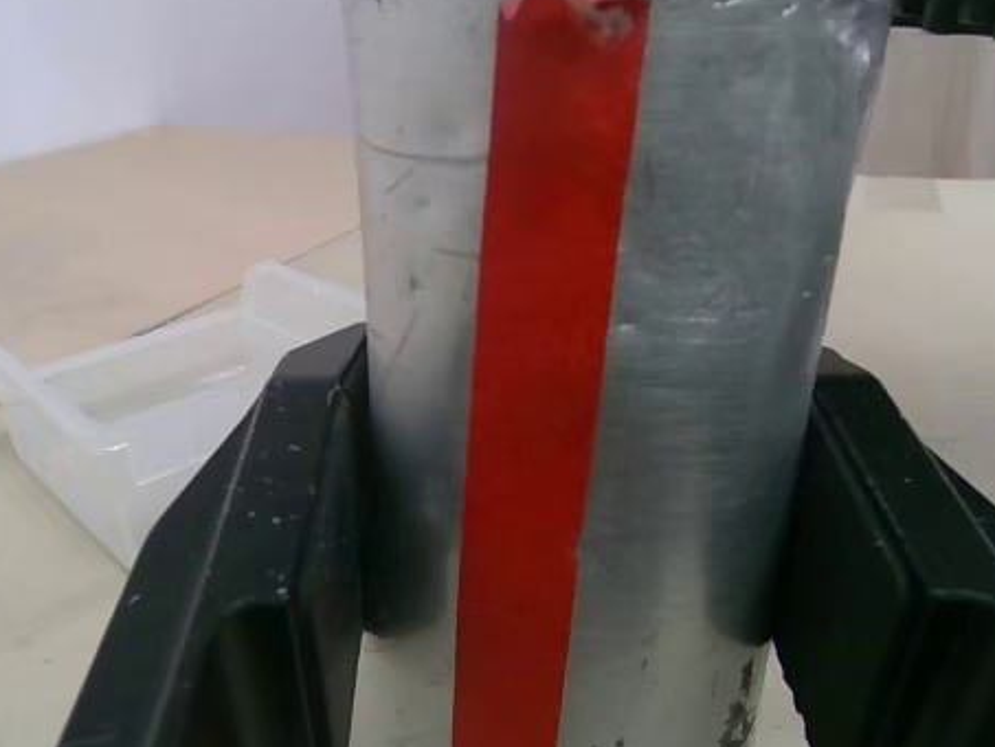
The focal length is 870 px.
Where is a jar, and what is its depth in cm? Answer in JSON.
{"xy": [609, 326], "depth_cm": 6.0}
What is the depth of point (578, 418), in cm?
6.2
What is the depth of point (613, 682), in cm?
7.3
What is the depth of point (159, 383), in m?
0.293
